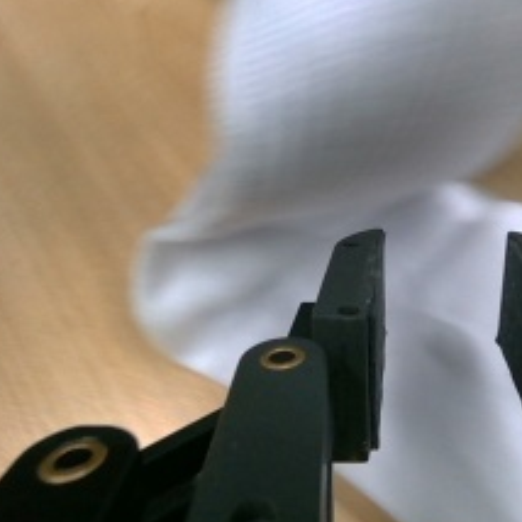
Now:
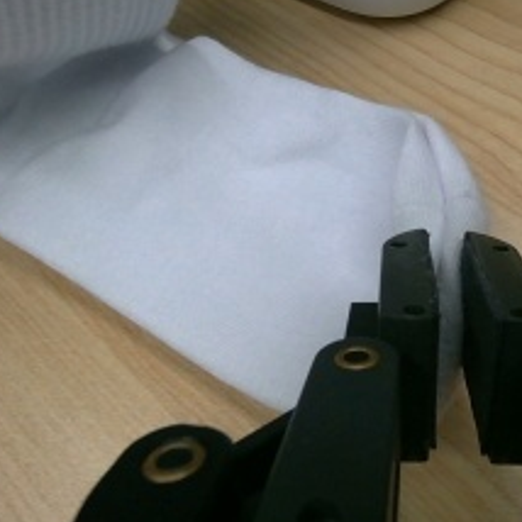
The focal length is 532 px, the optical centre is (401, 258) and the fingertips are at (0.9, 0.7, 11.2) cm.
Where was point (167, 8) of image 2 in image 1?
[481, 154]
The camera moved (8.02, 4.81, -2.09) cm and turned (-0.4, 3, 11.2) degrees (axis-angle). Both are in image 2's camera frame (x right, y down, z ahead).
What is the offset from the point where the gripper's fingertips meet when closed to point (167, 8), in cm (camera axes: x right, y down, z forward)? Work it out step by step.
Match in image 1: (481, 154)
Lens distortion: small
With the camera's turn undone = (481, 154) rotated by (0.4, -3, -11.2) degrees = (431, 140)
Parallax in x = 431 - 167 = 264 px
Pixels from centre = 431 - 401 = 30 px
Depth = (focal length * move right - pixels from centre * move ahead) / parallax = (532 * 8.02 - 30 * (-2.09)) / 264 = (4266.64 - (-62.7)) / 264 = 4329.34 / 264 = 16.4 cm
Right of the camera = (x - centre x) * depth / focal length = (167 - 401) * 16.4 / 532 = -7.2 cm
Down from the camera = (y - centre y) * depth / focal length = (8 - 258) * 16.4 / 532 = -7.7 cm
From the fingertips = (right, down, depth) - fingertips = (-7.2, -7.7, 16.4) - (0.9, 0.7, 11.2) = (-8.1, -8.4, 5.2) cm
Between the fingers? no
